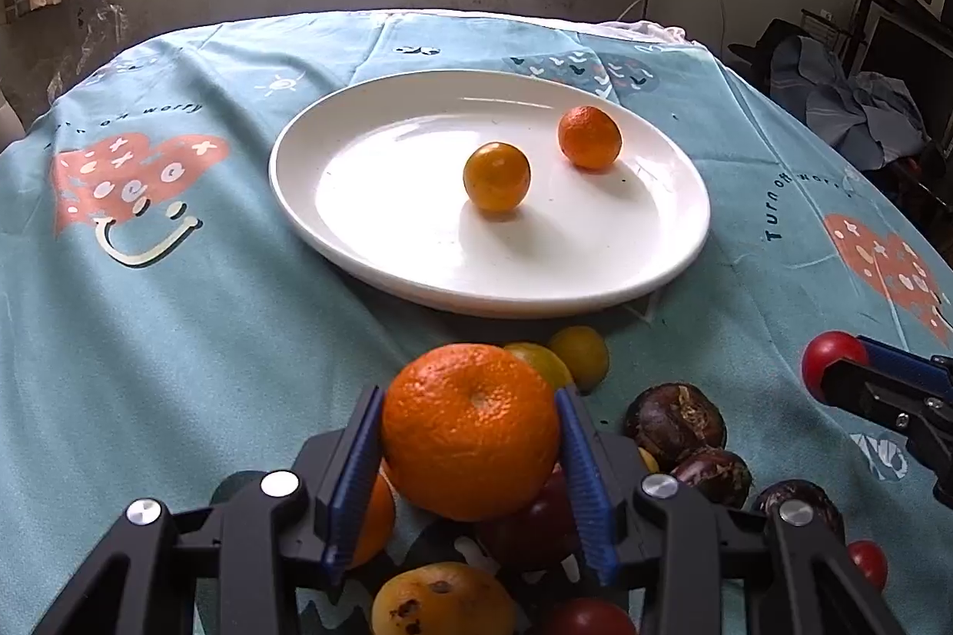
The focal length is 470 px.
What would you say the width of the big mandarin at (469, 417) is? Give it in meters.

About 0.041 meters.

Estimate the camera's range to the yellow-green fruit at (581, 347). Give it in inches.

About 7.2 inches.

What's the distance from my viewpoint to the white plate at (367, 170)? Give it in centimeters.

About 28.4 centimeters.

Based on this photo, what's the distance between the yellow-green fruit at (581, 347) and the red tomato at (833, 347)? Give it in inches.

About 4.1 inches.

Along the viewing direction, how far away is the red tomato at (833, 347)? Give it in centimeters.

About 14.1 centimeters.

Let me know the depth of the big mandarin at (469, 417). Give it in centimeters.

About 10.1 centimeters.

